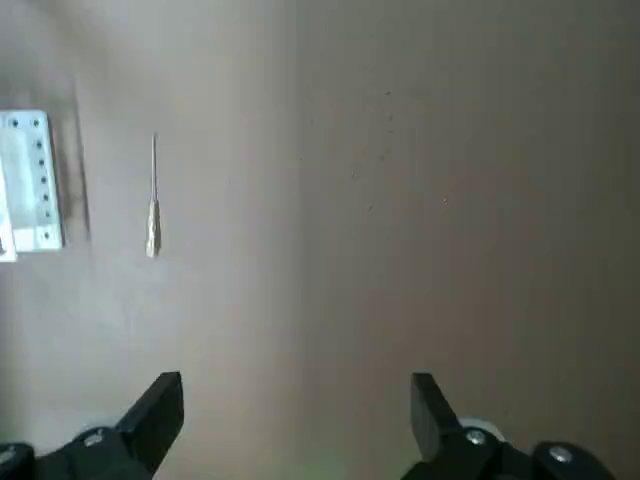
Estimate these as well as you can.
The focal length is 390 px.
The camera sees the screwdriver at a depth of 0.629 metres.
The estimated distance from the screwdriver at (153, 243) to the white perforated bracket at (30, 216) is 0.206 metres.
